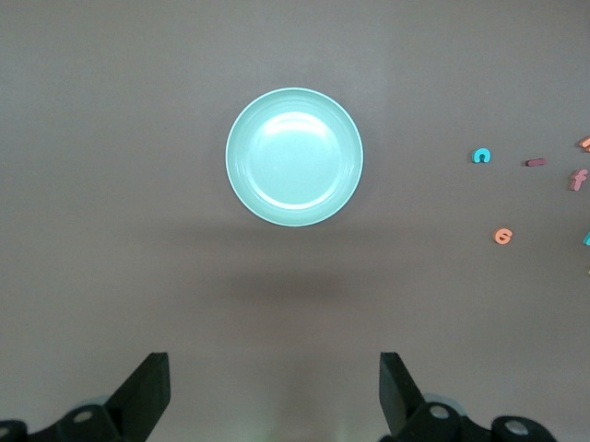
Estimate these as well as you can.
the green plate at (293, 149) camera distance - 53.1 cm
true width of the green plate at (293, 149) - 19.6 cm
